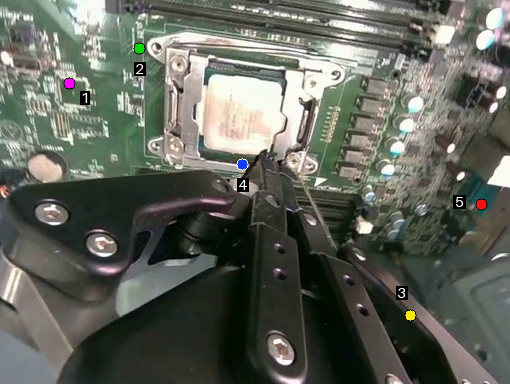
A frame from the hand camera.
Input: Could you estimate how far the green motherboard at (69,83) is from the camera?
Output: roughly 186 mm
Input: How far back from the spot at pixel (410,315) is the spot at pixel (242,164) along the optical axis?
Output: roughly 113 mm
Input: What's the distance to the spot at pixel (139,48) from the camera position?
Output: roughly 177 mm
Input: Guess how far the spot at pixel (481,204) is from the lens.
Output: roughly 223 mm
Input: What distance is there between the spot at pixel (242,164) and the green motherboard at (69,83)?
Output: roughly 105 mm
